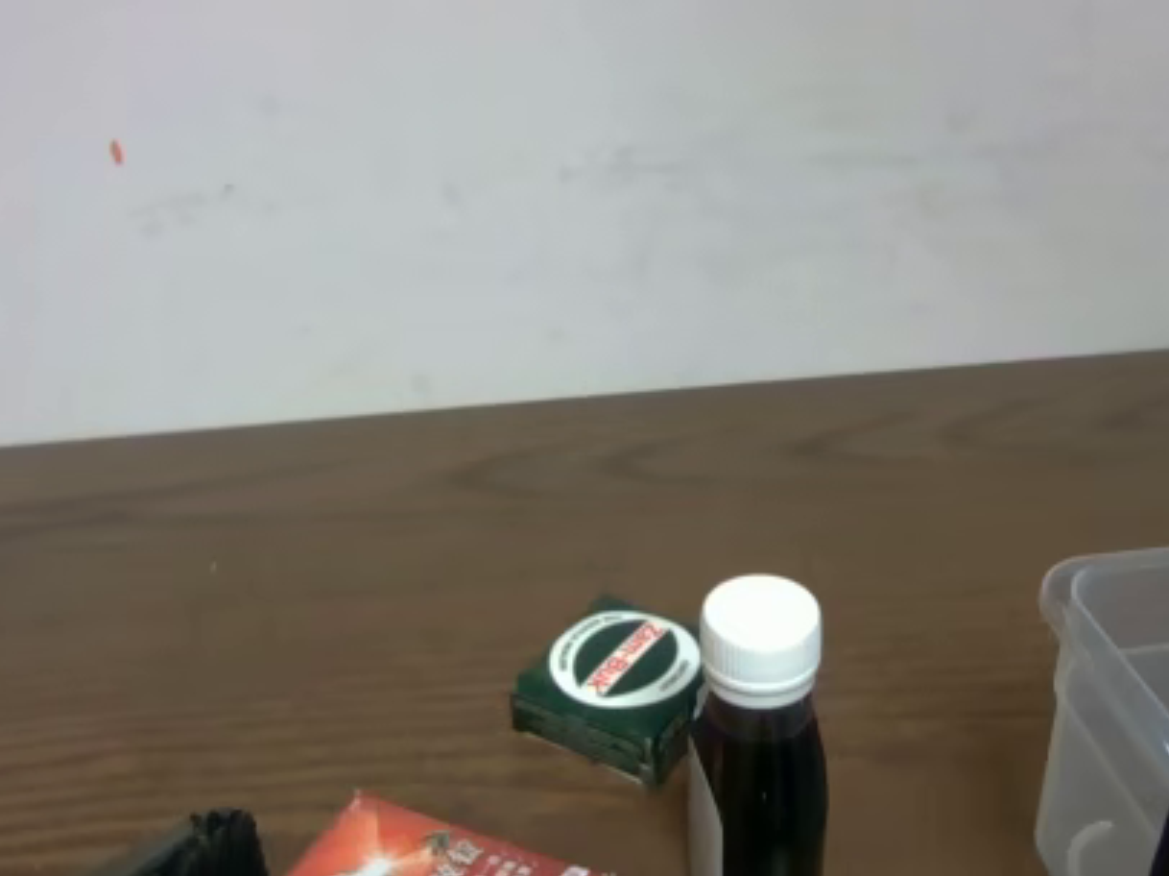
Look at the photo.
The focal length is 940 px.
Q: Teleop here, how wide is the white cap so I can set the jaws?
A: About 28 mm across.
Q: Guess how far the bottle is from the lens.
A: That's 235 mm.
